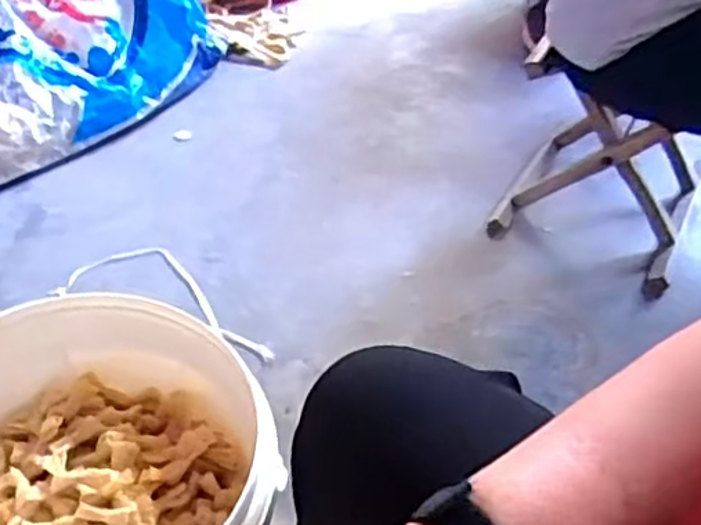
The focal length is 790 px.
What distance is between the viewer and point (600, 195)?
1.304m

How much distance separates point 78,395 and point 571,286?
2.472 ft

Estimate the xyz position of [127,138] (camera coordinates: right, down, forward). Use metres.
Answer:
(-0.397, -0.221, 1.395)

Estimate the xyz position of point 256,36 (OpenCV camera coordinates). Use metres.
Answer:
(-0.201, -0.474, 1.690)

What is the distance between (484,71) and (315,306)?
2.376ft

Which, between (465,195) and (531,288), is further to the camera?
(465,195)

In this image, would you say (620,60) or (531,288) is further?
(531,288)

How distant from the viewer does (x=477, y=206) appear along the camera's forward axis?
1.346 metres

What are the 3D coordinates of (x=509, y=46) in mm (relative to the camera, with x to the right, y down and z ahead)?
(318, -439, 1700)

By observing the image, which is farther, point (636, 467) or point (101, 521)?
point (101, 521)

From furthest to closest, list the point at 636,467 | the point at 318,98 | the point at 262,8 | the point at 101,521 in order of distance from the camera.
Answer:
the point at 262,8 > the point at 318,98 > the point at 101,521 > the point at 636,467

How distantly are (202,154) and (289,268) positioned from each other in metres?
0.361

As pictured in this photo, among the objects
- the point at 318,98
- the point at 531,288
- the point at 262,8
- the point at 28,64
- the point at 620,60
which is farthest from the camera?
the point at 262,8

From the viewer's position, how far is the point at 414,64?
163.7 centimetres

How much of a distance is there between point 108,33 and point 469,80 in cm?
68.5

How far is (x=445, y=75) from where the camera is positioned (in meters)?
1.594

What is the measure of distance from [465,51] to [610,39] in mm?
745

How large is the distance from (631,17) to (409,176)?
537mm

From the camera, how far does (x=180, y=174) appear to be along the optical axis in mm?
1383

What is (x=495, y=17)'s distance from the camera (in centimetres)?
178.9

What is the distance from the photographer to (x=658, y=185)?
54.43 inches

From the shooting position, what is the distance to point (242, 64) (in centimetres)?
161.7

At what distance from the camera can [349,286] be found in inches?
45.77
